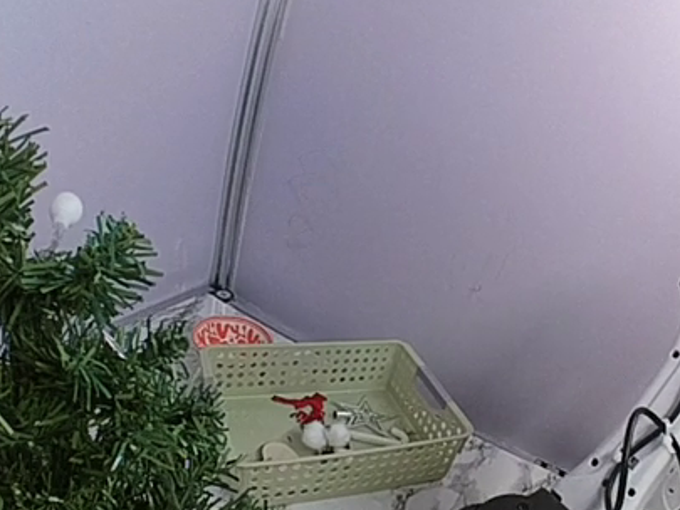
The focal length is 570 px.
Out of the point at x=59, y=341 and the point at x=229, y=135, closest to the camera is the point at x=59, y=341.
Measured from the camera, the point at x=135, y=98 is 28.9 inches away.
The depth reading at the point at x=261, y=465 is 21.3 inches.
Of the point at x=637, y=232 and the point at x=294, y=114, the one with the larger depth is the point at x=294, y=114.
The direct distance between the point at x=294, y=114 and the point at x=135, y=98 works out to 10.5 inches.
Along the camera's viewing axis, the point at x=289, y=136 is 36.0 inches out.
